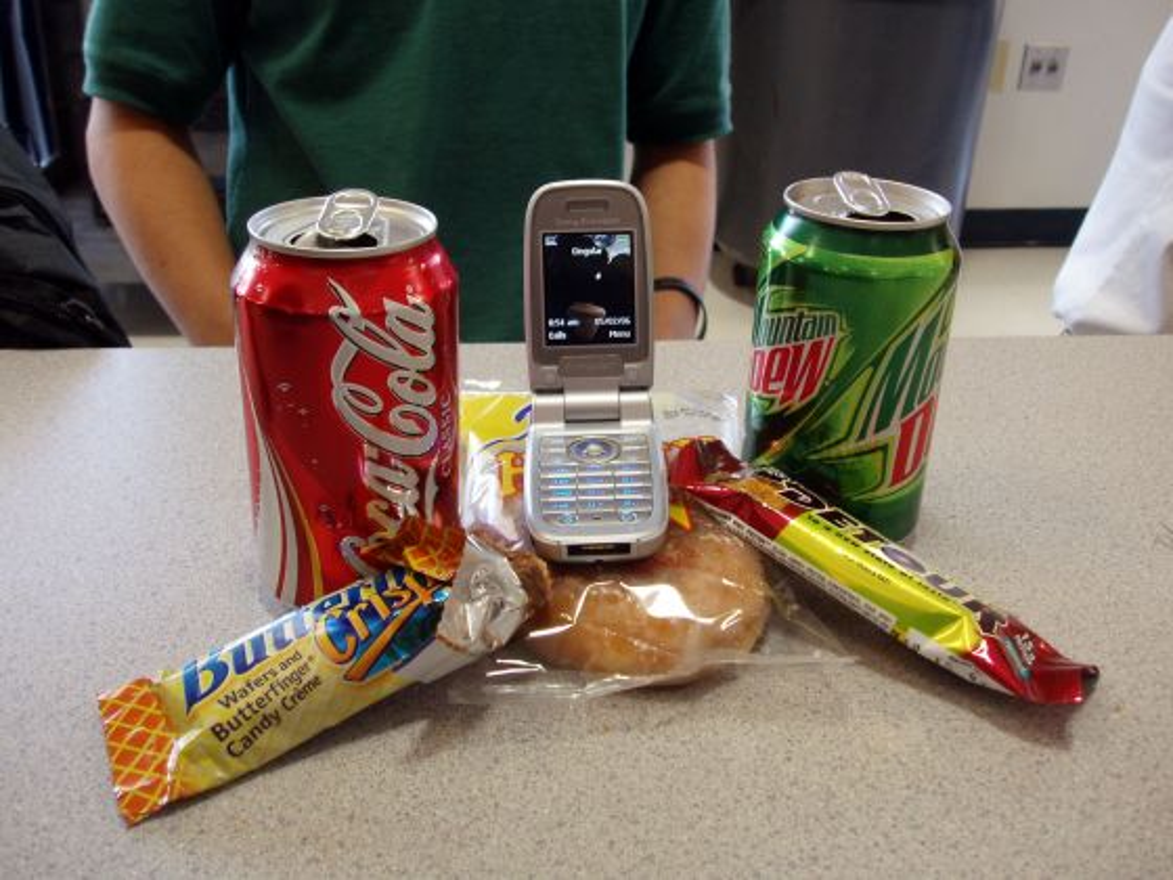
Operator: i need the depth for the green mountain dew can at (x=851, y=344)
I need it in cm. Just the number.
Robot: 50.2
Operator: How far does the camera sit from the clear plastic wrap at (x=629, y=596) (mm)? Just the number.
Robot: 492
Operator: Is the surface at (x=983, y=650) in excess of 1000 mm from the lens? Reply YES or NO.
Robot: NO
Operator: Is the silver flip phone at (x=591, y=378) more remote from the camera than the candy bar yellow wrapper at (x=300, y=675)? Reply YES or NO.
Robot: YES
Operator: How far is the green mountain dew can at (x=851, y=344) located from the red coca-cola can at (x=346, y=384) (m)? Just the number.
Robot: 0.159
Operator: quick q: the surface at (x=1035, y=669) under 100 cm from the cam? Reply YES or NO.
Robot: YES
